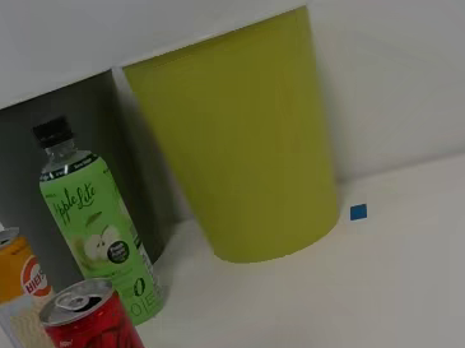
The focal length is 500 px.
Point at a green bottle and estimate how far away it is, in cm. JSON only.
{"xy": [83, 196], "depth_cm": 43.5}
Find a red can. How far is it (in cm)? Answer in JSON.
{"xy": [92, 329], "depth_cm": 31.6}
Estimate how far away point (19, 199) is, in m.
0.516
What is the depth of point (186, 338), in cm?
44.6
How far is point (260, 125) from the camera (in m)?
0.463
